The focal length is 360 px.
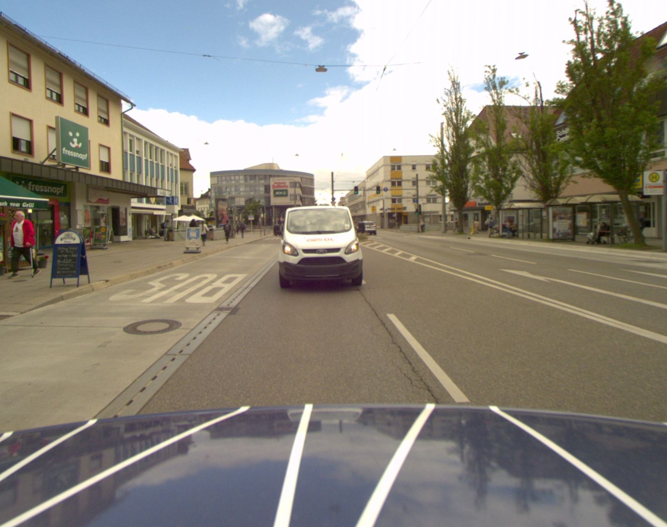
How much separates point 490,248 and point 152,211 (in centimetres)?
2767

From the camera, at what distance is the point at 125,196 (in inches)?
891

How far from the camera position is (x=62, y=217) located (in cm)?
1773

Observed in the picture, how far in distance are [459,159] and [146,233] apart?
31.9 m

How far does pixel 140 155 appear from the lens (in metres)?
30.6

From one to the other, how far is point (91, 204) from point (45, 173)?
6009 millimetres

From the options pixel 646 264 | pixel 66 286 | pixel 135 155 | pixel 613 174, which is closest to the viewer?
pixel 66 286

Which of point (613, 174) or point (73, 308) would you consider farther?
point (613, 174)

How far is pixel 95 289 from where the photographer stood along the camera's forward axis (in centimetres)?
794

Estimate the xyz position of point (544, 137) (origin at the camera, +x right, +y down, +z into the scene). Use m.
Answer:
(13.36, -8.12, 23.26)

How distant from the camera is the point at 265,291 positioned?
352 inches

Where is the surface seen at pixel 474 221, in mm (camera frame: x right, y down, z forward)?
(17673, -5486, 46768)

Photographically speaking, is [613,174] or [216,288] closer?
[216,288]

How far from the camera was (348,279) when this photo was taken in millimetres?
8609

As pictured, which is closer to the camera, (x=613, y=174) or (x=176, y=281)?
(x=176, y=281)

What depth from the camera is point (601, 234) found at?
820 inches

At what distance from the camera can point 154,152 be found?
109 feet

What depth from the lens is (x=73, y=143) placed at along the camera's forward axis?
15.1 meters

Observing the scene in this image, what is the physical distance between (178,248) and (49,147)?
26.1 feet

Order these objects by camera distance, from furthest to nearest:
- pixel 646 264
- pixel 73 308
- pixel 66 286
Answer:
1. pixel 646 264
2. pixel 66 286
3. pixel 73 308

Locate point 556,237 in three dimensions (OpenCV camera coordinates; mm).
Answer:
(13836, -1795, 23567)

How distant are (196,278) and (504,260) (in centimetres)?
1094

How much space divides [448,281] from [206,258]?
10965 millimetres
